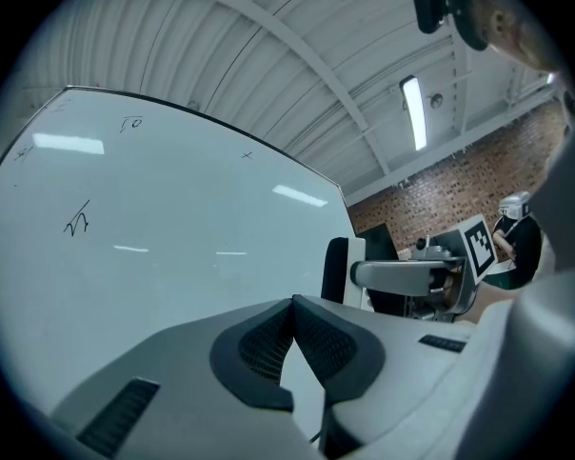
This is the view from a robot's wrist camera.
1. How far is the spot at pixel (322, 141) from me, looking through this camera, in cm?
Estimated at 168.7 centimetres.
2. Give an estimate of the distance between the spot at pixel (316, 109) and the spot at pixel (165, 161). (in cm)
167.2 centimetres or so.
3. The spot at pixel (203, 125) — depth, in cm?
Estimated at 30.0 centimetres.
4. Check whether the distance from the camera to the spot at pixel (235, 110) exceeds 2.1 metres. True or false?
false
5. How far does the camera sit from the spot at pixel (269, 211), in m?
Close to 0.355 metres.
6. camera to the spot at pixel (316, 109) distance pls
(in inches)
It's roughly 49.8 inches from the lens.
